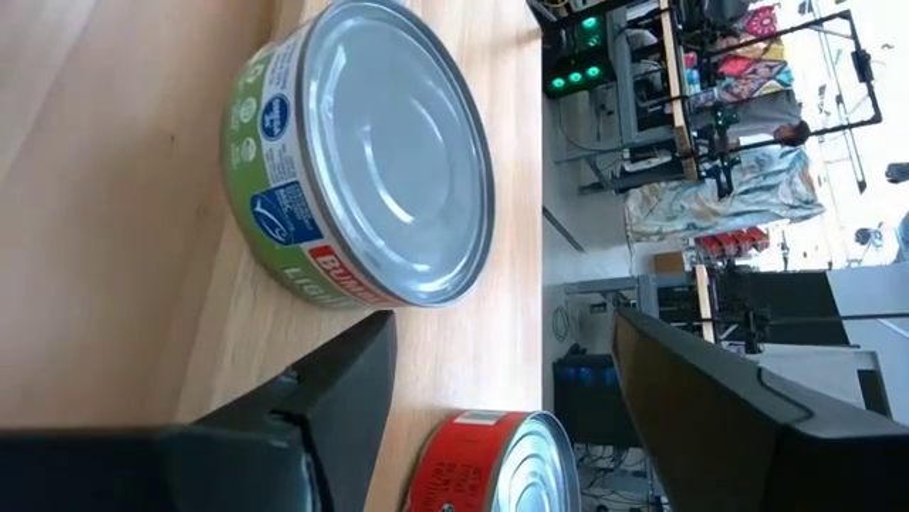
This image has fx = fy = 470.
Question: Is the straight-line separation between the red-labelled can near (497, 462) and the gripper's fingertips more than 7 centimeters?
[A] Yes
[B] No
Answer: B

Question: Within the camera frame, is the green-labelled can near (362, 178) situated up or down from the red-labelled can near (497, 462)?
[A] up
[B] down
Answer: A

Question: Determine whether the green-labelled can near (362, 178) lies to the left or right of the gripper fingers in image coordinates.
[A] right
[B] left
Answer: B

